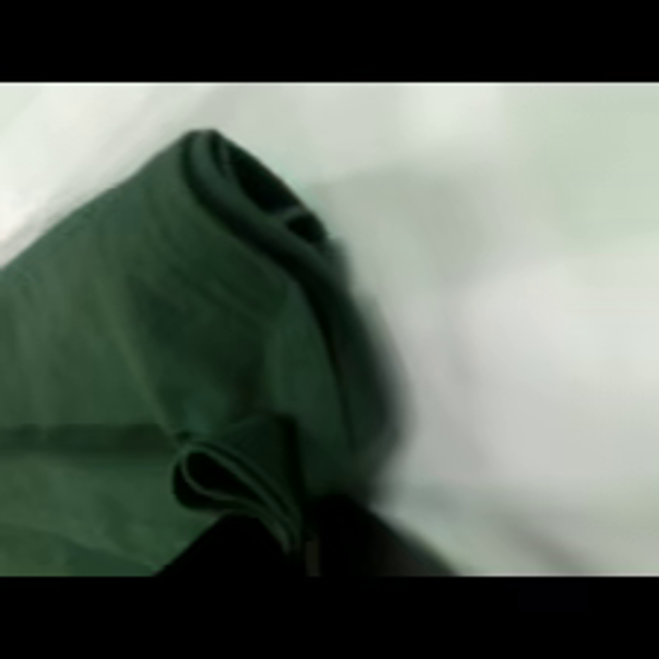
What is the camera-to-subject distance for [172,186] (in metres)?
0.15

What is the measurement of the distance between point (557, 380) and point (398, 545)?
5.0cm

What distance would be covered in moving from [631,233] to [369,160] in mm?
47

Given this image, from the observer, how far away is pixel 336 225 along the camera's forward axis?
137mm

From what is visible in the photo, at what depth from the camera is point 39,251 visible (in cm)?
20.6

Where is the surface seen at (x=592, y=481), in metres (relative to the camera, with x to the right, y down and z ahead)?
(0.057, 0.021, 0.125)

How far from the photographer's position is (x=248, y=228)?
5.70 inches

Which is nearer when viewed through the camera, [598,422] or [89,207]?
[598,422]

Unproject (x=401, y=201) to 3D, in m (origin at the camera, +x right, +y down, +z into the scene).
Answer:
(0.022, -0.031, 0.126)

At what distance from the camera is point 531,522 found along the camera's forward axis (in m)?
0.14

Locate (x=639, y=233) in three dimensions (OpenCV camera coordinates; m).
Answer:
(0.054, -0.020, 0.103)

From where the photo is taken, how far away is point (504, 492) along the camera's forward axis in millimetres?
139

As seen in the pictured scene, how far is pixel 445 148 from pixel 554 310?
3.4cm

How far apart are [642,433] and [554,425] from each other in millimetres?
15

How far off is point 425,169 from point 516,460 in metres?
0.06

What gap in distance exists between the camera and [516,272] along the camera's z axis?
11.7 cm

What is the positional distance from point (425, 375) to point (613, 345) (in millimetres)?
37

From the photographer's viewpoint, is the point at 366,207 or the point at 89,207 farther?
the point at 89,207

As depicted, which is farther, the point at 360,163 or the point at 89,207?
the point at 89,207

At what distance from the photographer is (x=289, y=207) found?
0.462 feet

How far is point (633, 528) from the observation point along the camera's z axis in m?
0.12
